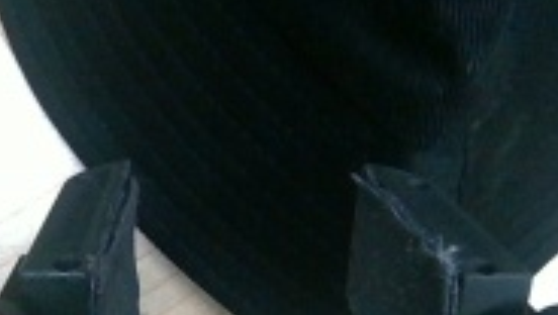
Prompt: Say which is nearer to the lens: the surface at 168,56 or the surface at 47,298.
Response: It's the surface at 47,298.

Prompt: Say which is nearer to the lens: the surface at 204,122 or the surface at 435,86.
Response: It's the surface at 435,86.

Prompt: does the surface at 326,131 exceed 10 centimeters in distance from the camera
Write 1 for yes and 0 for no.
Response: 1

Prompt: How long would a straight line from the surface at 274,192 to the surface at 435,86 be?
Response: Close to 6.3 centimeters.

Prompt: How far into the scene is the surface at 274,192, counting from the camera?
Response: 17.7 centimeters.

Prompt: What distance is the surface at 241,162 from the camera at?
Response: About 18.0 centimeters.

